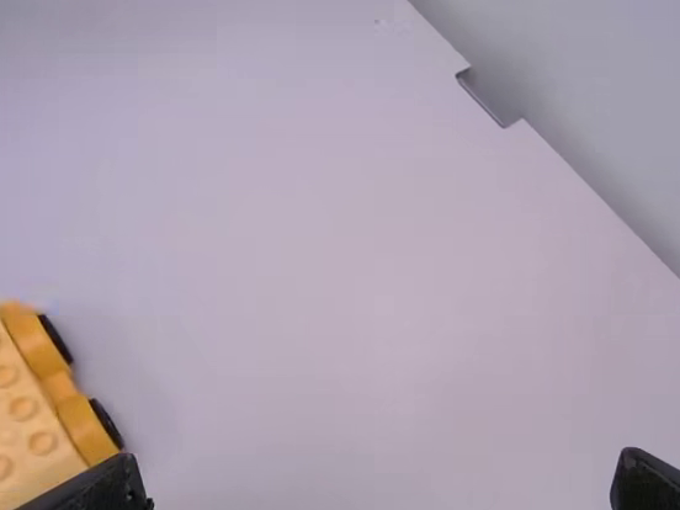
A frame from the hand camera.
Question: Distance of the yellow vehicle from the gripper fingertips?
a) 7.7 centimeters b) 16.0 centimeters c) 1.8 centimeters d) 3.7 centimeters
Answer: b) 16.0 centimeters

